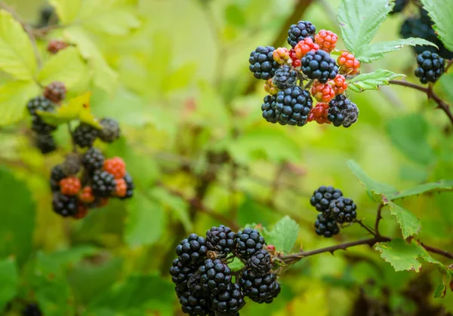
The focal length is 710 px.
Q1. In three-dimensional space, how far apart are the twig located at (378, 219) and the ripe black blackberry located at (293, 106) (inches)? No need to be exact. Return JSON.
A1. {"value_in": 3}

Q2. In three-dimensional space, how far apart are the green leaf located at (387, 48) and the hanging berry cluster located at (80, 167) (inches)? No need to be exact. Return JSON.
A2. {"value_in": 7}

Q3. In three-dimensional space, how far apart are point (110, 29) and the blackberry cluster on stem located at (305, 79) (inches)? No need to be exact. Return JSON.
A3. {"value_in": 7}

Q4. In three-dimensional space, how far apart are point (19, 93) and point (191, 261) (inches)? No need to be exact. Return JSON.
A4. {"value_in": 6}

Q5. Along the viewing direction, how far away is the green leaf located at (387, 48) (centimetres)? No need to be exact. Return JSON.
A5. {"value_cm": 32}

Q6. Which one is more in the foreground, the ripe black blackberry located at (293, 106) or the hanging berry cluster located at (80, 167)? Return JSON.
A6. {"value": "ripe black blackberry"}

